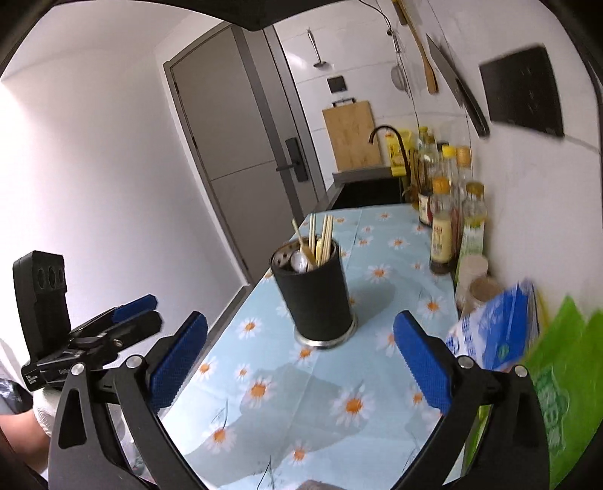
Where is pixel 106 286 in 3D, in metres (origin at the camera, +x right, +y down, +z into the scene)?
(-1.123, 0.211, 0.991)

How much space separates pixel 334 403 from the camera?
0.899 ft

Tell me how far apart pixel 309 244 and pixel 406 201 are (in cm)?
59.6

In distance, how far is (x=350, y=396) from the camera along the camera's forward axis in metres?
0.277

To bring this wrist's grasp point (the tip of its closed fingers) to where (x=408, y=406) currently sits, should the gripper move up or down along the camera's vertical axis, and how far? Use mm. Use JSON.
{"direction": "down", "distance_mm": 173}

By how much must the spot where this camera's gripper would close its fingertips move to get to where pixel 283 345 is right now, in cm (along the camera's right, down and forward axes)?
(-2.9, 13.8, 27.1)

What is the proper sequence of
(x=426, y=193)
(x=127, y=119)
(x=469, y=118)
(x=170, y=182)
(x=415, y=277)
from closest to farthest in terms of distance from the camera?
(x=469, y=118), (x=415, y=277), (x=426, y=193), (x=127, y=119), (x=170, y=182)

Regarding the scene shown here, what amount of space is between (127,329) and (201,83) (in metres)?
1.702

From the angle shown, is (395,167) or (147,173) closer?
(395,167)

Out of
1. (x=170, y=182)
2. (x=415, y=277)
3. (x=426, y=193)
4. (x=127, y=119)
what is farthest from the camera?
(x=170, y=182)

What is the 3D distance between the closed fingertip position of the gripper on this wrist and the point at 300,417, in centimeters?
24.4

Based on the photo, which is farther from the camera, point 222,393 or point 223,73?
point 223,73

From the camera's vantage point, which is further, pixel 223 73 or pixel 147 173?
pixel 147 173

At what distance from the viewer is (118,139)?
1.011m

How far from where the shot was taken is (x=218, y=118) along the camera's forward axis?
1322 mm

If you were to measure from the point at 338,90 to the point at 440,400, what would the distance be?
1.304 metres

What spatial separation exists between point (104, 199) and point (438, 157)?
1.592 metres

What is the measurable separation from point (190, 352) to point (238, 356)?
356 millimetres

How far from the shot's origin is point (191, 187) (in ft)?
5.280

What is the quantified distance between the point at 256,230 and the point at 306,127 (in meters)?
0.873

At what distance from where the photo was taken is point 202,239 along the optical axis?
172.2cm

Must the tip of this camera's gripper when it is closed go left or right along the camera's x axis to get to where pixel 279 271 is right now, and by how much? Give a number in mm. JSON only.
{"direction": "left", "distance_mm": 28}

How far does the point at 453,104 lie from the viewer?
0.357 m

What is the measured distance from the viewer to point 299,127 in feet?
3.947

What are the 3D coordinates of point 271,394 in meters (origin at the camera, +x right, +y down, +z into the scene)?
(-0.043, 0.227, 0.314)

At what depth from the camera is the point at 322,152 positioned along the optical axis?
1235 millimetres

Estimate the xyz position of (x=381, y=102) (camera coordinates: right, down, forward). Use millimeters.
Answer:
(423, -757, 956)
